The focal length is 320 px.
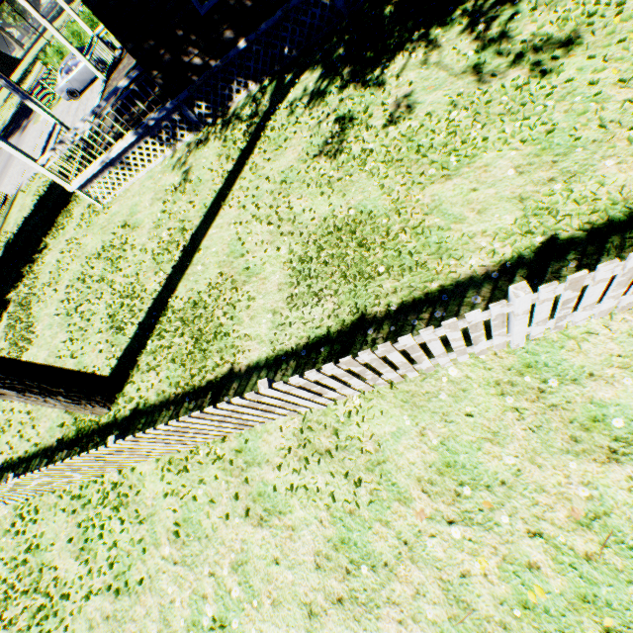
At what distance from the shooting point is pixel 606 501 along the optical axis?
2.80m

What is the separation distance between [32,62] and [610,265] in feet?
277

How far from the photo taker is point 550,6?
5172mm

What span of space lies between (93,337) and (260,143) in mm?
6614

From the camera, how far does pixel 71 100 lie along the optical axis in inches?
853

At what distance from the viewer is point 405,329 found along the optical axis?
4246mm

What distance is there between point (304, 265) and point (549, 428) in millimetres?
4049

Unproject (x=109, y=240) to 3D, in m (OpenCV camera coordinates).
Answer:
(-6.55, -2.39, 10.00)

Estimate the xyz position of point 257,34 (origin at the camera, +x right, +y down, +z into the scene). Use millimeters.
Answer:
(-1501, -7200, 8070)

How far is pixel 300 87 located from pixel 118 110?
8.21m

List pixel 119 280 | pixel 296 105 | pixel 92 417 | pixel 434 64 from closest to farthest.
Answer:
1. pixel 434 64
2. pixel 92 417
3. pixel 296 105
4. pixel 119 280

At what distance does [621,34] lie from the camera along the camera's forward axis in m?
4.39

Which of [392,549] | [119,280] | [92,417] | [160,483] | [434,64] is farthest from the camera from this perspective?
[119,280]

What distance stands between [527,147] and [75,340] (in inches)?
431

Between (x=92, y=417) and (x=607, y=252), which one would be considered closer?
(x=607, y=252)

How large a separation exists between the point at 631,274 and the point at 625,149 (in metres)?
2.50

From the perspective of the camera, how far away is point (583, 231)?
3.70 metres

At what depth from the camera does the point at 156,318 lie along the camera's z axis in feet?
23.6

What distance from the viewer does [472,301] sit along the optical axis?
395 centimetres

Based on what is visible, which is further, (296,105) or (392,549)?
(296,105)

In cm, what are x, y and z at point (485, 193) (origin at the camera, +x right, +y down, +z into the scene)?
(239, -174, 448)

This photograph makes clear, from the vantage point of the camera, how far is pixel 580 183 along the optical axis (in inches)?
154
